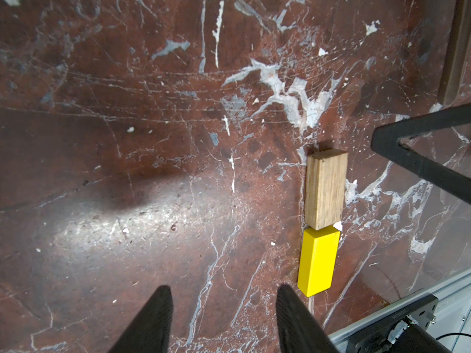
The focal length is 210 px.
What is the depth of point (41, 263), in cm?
12.0
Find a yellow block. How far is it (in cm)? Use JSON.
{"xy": [320, 241], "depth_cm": 18.7}
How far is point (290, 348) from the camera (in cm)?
7.9
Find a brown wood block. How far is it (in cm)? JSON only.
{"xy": [326, 164], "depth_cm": 16.5}
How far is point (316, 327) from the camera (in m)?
0.070
